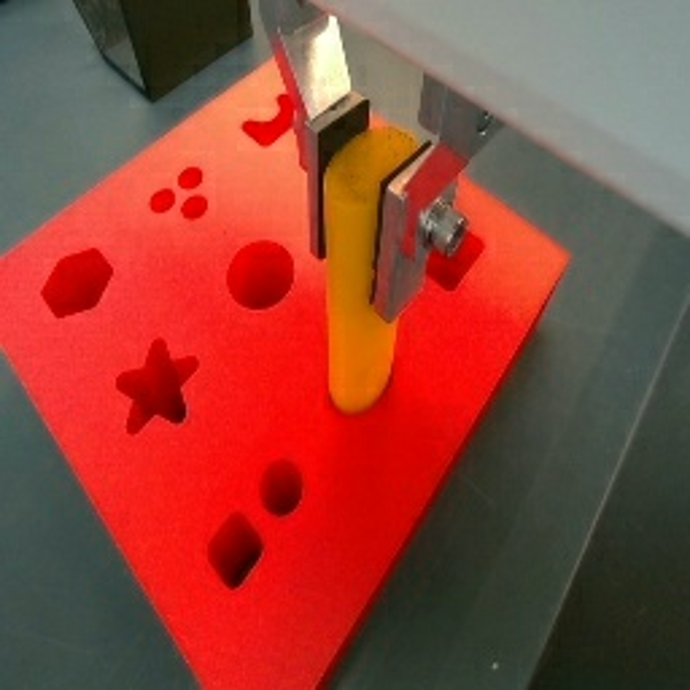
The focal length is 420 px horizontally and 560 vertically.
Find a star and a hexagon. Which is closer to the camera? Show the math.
Star: at (154, 389), depth ≈ 20.7 cm
Hexagon: at (76, 284), depth ≈ 23.5 cm
Comparison: 20.7 < 23.5
Closer: star
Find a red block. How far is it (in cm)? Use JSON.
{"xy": [187, 397], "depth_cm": 19.0}
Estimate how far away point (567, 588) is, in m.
0.20
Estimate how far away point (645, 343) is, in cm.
26.3
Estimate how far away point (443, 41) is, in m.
0.08
